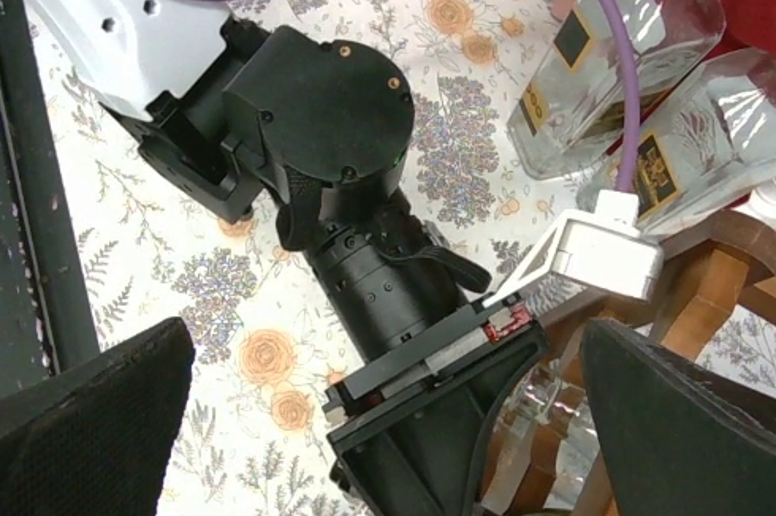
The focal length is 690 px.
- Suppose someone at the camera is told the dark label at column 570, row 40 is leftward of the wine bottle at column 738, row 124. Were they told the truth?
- yes
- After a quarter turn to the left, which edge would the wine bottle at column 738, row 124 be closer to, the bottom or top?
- top
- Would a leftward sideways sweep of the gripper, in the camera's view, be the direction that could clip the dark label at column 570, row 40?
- no
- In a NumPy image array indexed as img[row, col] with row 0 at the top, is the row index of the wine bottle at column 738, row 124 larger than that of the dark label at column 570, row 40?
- yes
